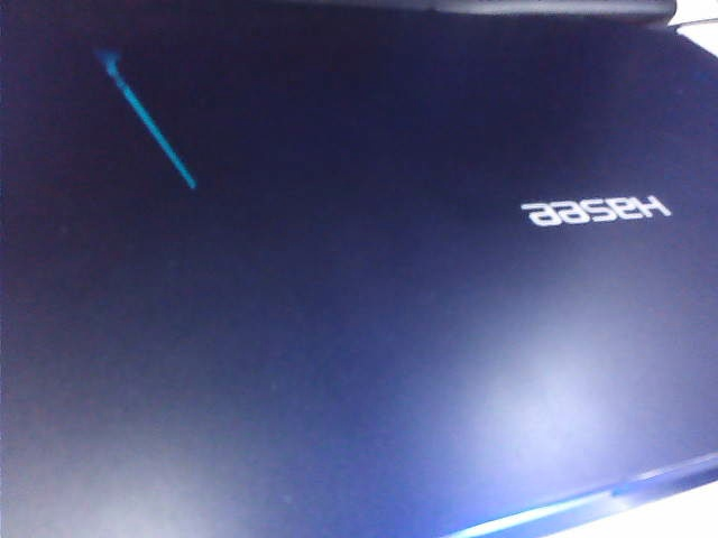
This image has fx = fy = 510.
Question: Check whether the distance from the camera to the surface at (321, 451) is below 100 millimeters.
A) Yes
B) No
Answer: B

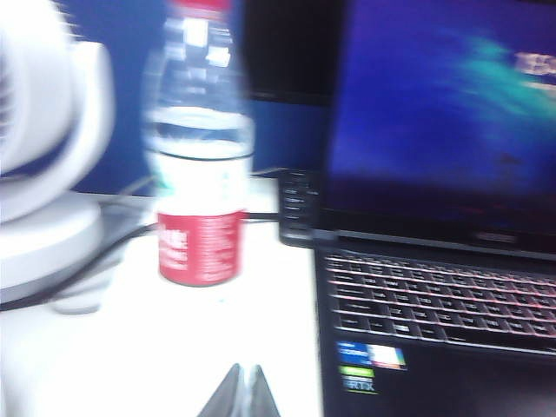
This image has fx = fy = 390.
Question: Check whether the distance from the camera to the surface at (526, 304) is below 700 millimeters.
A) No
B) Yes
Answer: B

